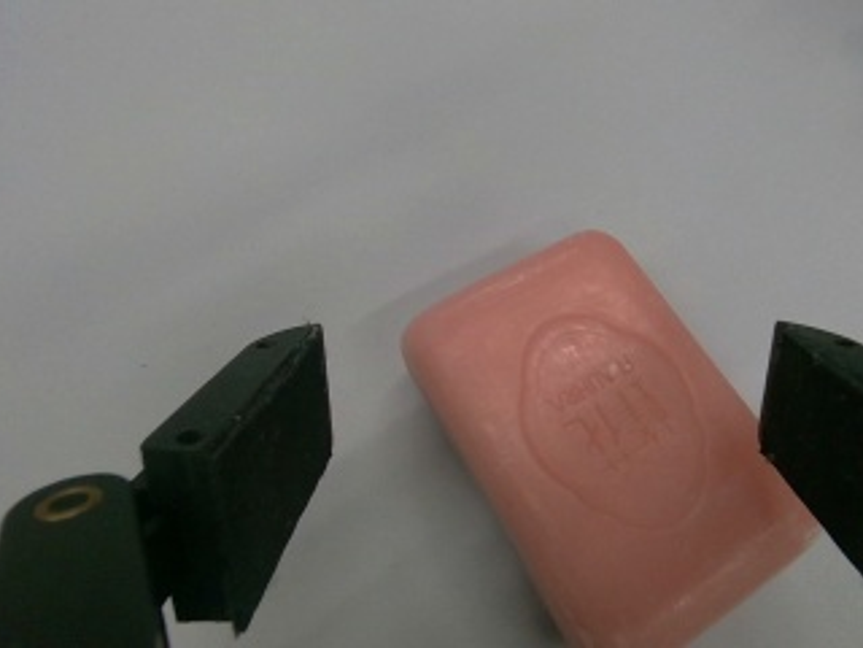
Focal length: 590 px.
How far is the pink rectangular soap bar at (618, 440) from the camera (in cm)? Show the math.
Actual size ≈ 5.5 cm
Opposite edges: (496, 514), (723, 378)
Size in pixels = sqrt((723 - 496)^2 + (514 - 378)^2) = 265 px
Distance from the camera = focal length * actual size / size in pixels = 590 * 5.5 / 265 = 12.2 cm
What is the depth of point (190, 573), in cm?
6.6
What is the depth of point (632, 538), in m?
0.108
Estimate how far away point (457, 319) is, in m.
0.124
